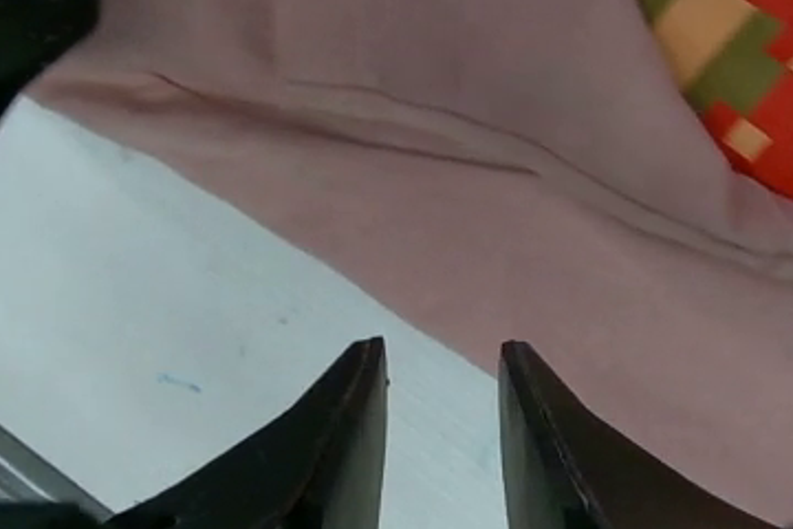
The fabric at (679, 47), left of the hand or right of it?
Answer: Right.
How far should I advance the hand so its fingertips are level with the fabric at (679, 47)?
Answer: 6.3cm.
